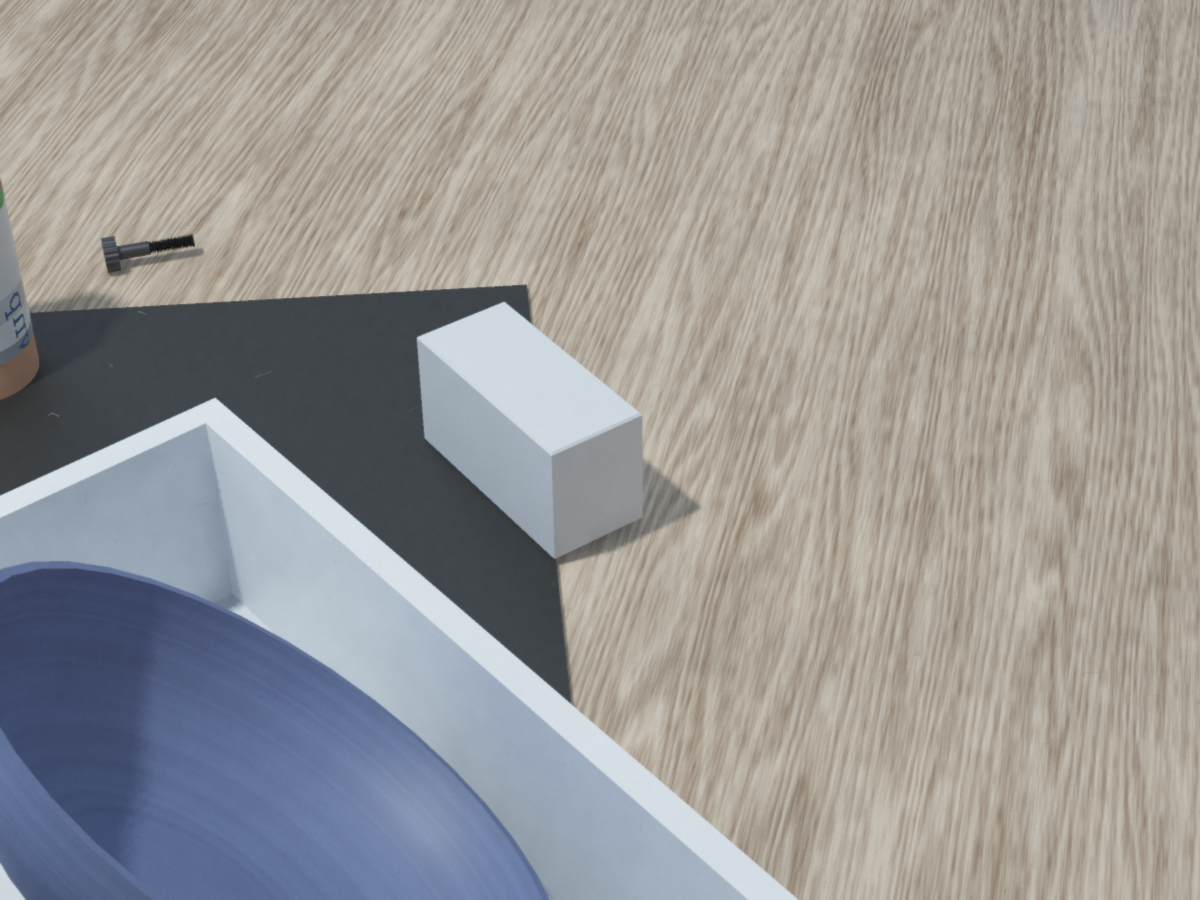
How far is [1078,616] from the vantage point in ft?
2.352

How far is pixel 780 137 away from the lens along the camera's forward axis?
0.965 m

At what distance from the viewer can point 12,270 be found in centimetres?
79.5

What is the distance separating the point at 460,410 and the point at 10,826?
0.317 m

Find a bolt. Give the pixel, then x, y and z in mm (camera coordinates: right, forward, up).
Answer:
(139, 249), at (-188, 882, 82)

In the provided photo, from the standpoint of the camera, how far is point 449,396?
0.759 meters

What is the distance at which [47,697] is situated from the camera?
1.839ft

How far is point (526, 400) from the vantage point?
0.732m

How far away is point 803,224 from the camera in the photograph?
0.908 m

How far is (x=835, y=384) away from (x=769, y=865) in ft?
0.786

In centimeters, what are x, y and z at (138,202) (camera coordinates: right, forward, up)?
(-19.8, 92.7, 10.6)

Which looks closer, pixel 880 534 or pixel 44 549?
pixel 44 549

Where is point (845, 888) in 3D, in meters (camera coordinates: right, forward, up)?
(0.071, 0.627, -0.127)

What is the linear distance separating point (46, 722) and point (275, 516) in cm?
12.5

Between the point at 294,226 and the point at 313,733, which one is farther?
the point at 294,226

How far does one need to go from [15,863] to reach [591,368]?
401 mm

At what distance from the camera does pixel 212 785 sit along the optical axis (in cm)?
59.2

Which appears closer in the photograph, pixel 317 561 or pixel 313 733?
pixel 313 733
